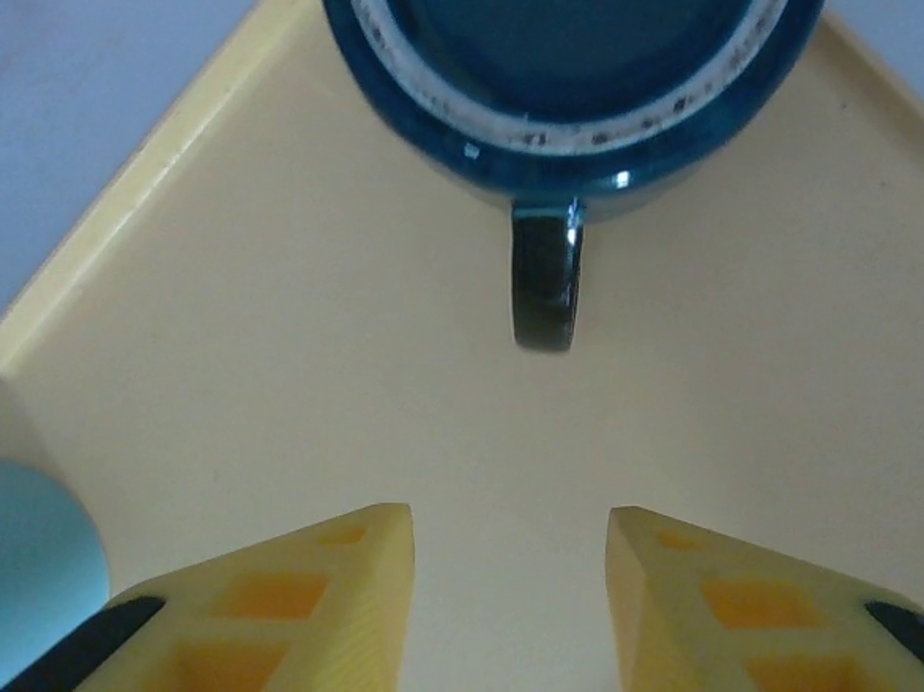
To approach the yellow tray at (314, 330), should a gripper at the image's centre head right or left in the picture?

left

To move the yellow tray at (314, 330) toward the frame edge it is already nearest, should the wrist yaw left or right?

right

